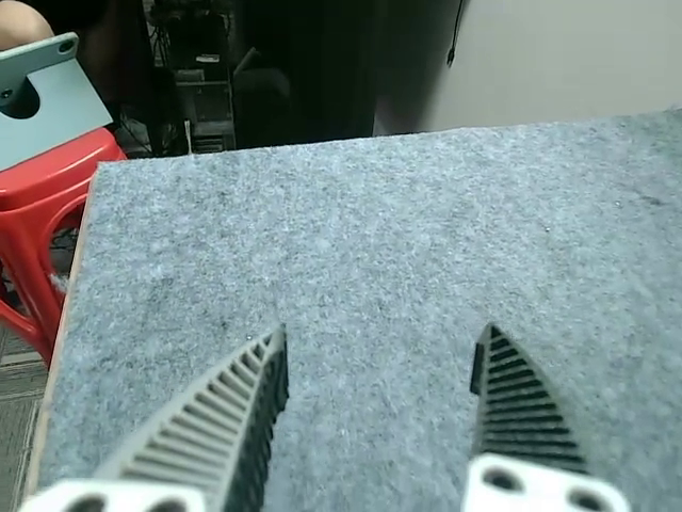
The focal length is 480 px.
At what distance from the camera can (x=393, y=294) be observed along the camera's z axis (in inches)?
10.42

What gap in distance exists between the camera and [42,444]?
0.651ft

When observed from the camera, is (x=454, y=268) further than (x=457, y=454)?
Yes

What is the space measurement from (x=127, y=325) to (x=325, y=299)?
102 millimetres

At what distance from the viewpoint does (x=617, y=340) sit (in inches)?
9.71

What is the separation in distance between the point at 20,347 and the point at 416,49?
1.197 metres

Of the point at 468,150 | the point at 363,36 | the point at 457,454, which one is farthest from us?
the point at 363,36

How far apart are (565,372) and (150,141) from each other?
1.603 m

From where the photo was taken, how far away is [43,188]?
807mm

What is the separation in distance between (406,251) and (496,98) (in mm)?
709

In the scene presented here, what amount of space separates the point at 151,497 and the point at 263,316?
0.180 metres

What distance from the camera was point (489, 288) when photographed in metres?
0.270

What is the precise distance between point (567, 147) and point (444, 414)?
0.267 m

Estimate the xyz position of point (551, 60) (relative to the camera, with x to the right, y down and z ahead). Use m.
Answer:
(0.322, -0.300, 0.734)

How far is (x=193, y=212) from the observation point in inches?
12.21

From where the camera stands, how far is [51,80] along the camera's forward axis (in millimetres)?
824

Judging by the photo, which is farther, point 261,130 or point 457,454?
point 261,130

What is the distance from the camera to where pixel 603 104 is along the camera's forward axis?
646 millimetres

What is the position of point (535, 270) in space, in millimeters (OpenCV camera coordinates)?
(114, 7, 282)

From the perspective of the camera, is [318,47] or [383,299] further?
[318,47]

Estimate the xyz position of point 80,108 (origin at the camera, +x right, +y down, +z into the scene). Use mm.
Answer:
(-478, -276, 891)

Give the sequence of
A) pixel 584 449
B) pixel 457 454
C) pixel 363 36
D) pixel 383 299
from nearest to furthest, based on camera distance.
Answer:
1. pixel 584 449
2. pixel 457 454
3. pixel 383 299
4. pixel 363 36

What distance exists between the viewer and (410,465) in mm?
198
